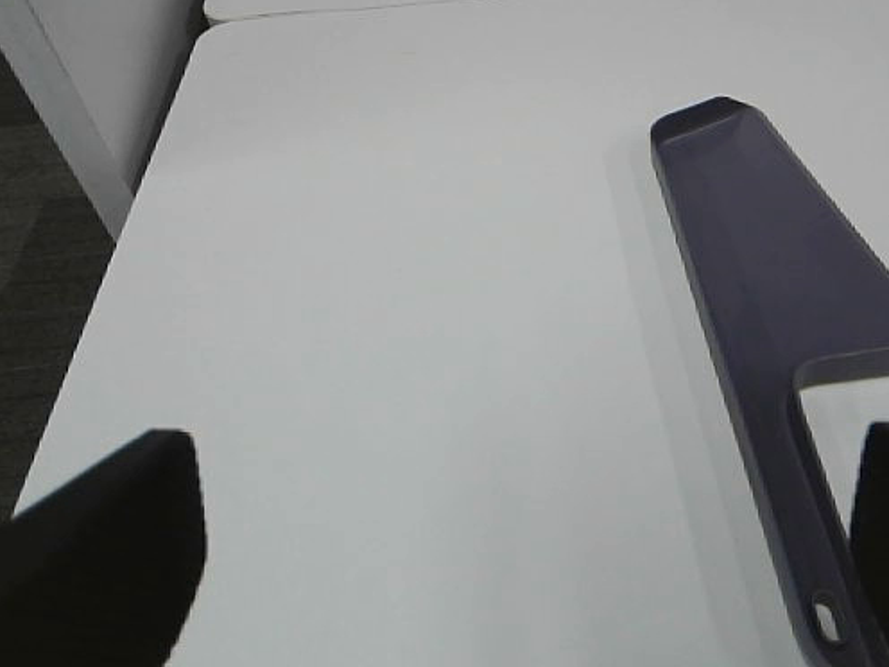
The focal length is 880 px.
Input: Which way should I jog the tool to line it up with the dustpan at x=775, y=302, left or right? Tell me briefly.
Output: Easy: right.
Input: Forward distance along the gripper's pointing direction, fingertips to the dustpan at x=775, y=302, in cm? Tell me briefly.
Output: 33.0cm.
